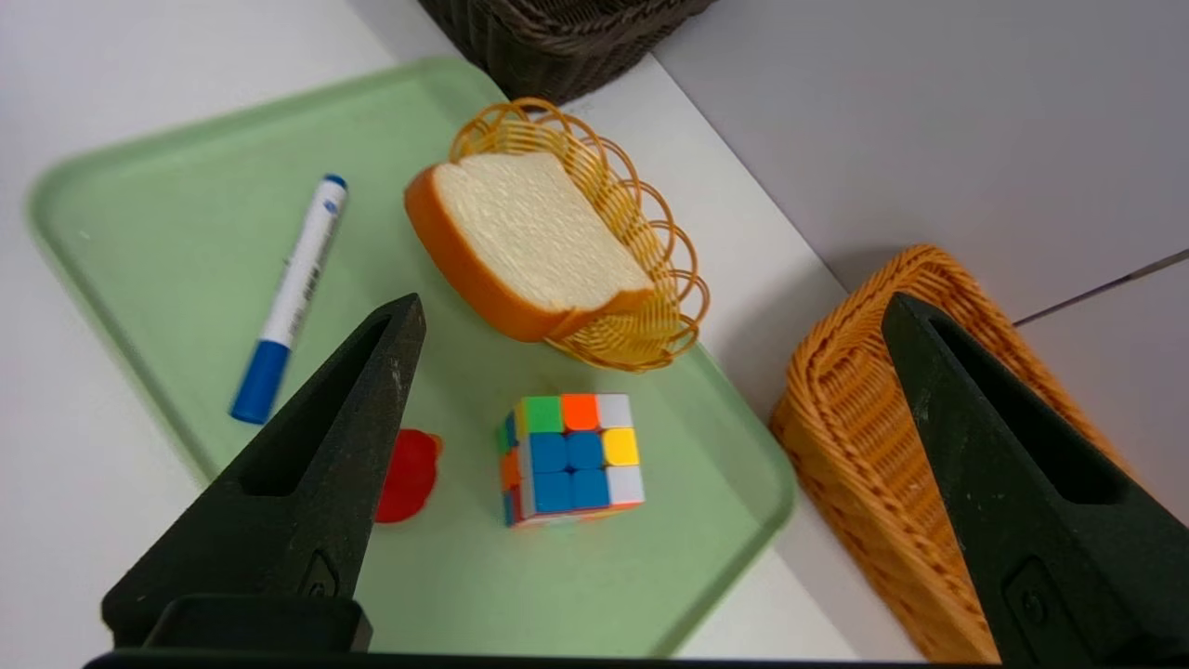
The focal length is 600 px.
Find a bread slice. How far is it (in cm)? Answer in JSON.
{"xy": [530, 256], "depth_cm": 28.6}
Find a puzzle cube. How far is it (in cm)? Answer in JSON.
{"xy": [571, 479], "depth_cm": 27.9}
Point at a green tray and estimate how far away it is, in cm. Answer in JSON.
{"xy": [167, 215], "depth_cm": 30.9}
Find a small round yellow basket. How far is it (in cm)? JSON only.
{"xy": [637, 340], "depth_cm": 36.3}
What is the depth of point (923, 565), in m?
0.300
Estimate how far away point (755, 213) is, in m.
0.484
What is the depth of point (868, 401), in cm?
43.5
